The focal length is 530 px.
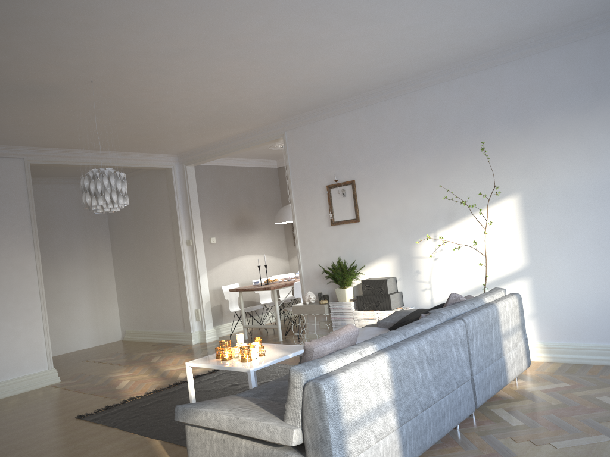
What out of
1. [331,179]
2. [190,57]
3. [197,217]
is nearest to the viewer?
[190,57]

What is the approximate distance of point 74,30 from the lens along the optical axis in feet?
10.8

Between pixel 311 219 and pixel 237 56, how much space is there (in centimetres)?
259

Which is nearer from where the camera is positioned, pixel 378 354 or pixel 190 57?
pixel 378 354

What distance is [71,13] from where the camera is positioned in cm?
307

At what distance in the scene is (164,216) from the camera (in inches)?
314

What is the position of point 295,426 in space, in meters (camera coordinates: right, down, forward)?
(-0.04, 0.87, 2.41)

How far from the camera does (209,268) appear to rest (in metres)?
8.11

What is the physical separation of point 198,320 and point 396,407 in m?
5.50

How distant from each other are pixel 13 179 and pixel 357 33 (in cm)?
442

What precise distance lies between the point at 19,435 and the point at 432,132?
4.56m

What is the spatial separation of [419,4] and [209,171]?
531 cm

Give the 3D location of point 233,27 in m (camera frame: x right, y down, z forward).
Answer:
(-0.48, -1.40, 3.53)

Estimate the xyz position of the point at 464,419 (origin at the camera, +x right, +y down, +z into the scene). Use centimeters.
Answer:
(98, 113, 326)

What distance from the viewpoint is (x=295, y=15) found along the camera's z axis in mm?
3467

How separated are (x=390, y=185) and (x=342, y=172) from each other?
0.64m

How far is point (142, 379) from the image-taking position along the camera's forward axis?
5.82 m

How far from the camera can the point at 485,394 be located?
3.50 metres

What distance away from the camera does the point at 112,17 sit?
318 cm

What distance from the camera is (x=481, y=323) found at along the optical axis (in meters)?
3.58

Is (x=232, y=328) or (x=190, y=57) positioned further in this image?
(x=232, y=328)

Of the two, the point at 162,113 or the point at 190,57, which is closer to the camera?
the point at 190,57

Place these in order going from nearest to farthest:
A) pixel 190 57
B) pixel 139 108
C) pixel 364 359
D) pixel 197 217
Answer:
pixel 364 359, pixel 190 57, pixel 139 108, pixel 197 217
